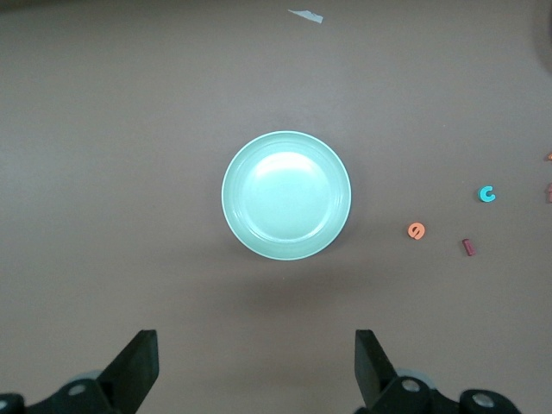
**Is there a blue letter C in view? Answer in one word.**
Yes

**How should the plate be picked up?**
Grip it gently by the rim.

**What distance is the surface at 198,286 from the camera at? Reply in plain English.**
The surface at 198,286 lies at roughly 55.5 centimeters from the camera.

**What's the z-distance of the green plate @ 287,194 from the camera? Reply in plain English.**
The estimated depth of the green plate @ 287,194 from the camera is 52.9 centimeters.

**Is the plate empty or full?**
The plate is empty.

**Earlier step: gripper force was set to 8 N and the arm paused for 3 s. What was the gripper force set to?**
8 N

